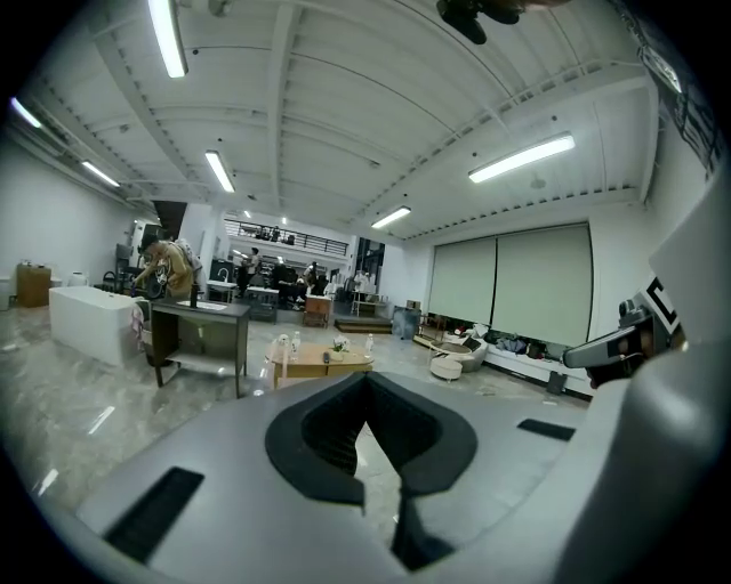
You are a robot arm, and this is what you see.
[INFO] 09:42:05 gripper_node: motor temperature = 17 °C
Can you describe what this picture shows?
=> A wide-angle view of a large indoor space with a shiny floor, a white ceiling with strip lights, desks and tables, and a person bending over on the left, with grey and black equipment in the foreground.
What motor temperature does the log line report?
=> 17 °C
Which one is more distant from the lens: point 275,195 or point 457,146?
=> point 275,195
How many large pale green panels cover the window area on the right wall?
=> Two panels.
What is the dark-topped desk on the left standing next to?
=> It stands next to a white, block-shaped piece of furniture.
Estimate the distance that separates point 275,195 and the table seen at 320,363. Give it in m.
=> 3.25
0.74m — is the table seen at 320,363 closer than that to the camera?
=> no
